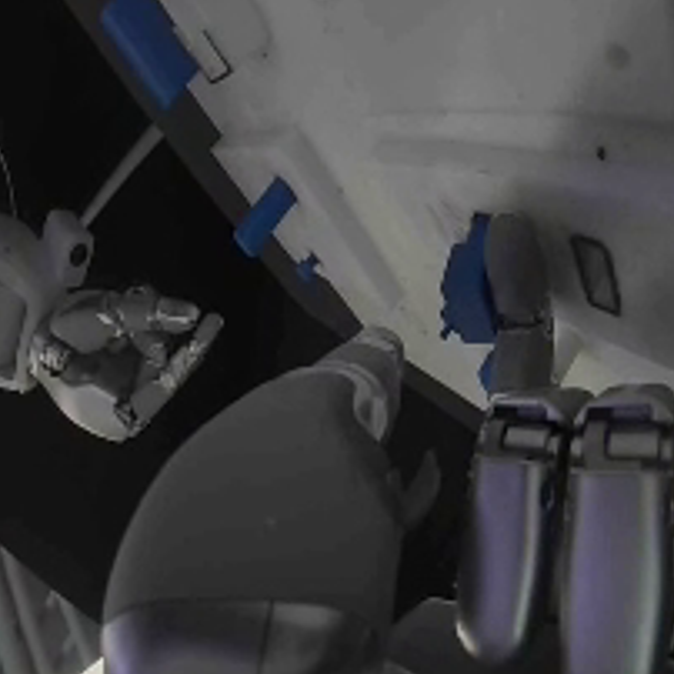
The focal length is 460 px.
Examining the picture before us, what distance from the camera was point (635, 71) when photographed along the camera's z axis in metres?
0.059

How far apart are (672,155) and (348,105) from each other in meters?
0.120

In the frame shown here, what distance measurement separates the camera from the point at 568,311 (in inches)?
4.99

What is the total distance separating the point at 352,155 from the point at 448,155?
7.3cm

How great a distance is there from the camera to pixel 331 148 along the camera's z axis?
0.205m

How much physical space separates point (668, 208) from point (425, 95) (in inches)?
2.56

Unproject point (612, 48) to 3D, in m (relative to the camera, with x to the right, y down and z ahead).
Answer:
(0.044, -0.039, 0.060)

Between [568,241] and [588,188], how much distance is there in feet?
0.061

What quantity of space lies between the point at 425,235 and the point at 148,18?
0.186 meters

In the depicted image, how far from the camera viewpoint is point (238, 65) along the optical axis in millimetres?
169

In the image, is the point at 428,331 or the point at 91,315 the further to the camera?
the point at 91,315

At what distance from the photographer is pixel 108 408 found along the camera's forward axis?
0.401 m

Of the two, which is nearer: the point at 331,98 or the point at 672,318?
the point at 672,318

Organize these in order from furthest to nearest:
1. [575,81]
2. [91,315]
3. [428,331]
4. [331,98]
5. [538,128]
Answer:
1. [91,315]
2. [428,331]
3. [331,98]
4. [538,128]
5. [575,81]

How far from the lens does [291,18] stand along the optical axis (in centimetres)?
15.2

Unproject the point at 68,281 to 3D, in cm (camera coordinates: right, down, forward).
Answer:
(-26.6, -4.3, 41.5)

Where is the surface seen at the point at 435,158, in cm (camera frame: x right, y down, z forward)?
(2.9, -4.4, 13.3)

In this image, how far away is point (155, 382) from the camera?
1.393 feet

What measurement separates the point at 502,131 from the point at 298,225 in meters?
0.194

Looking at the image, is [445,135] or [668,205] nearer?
[668,205]

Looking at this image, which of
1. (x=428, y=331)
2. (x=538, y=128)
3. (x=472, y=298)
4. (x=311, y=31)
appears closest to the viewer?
(x=538, y=128)

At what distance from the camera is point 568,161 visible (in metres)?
0.094

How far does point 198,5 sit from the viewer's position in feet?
0.514
